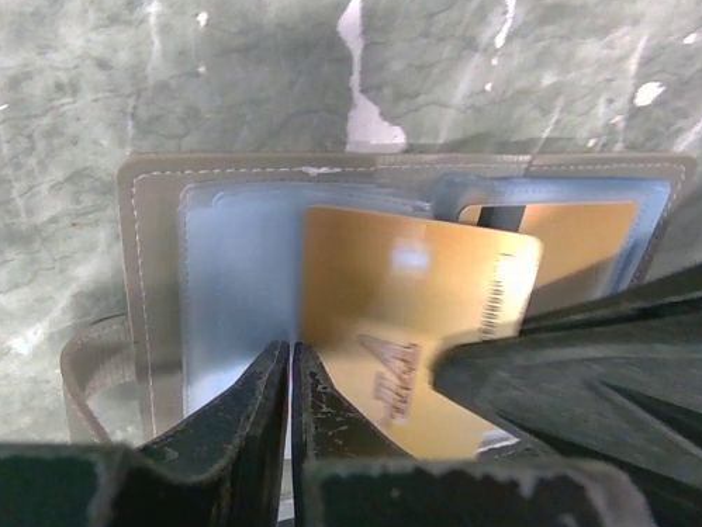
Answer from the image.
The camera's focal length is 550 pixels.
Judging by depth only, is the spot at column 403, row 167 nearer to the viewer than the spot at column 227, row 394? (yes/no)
No.
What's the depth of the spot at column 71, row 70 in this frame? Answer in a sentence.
It's roughly 0.102 meters from the lens.
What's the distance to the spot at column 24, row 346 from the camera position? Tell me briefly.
Roughly 0.128 meters from the viewpoint.
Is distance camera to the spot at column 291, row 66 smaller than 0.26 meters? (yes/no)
Yes.
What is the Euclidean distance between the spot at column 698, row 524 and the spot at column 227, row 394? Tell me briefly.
Roughly 0.117 meters in a straight line.
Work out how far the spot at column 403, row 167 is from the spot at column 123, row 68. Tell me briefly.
approx 0.067 meters
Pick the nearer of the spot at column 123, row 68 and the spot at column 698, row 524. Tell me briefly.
Closer: the spot at column 123, row 68
